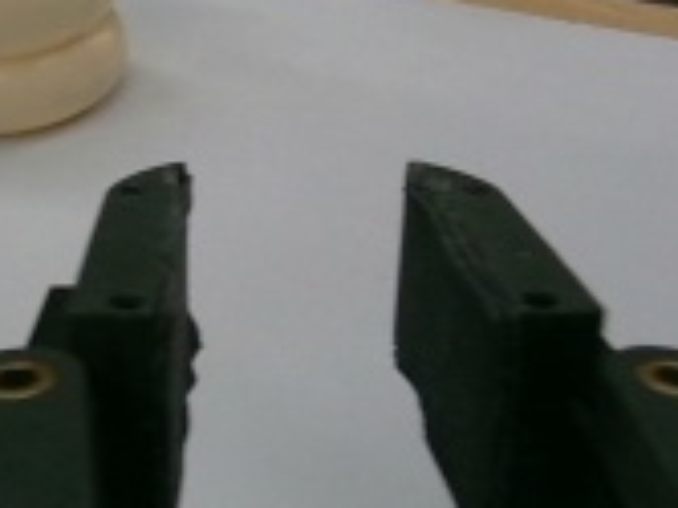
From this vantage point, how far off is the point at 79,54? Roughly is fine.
I'd say 0.33 m.
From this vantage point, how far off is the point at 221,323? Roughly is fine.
I'd say 0.25 m.
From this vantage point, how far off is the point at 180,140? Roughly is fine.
I'd say 0.33 m.
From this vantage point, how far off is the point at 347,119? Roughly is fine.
I'd say 0.35 m.
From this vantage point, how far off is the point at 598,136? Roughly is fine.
I'd say 0.35 m.
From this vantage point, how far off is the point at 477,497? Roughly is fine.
I'd say 0.08 m.
